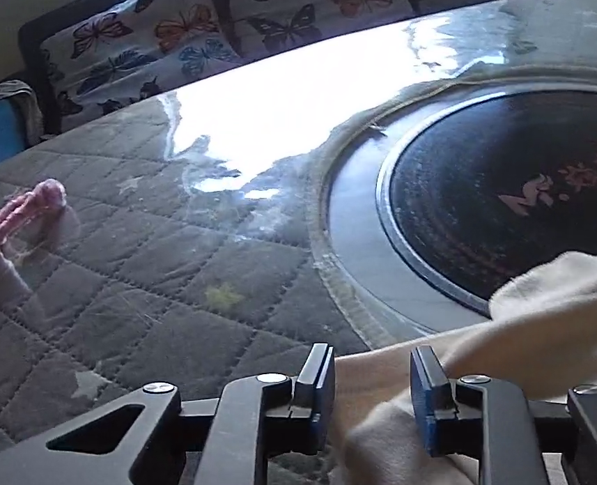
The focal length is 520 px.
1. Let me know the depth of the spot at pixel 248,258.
268 mm
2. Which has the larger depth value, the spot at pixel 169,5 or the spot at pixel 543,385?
the spot at pixel 169,5
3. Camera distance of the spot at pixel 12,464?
66 mm
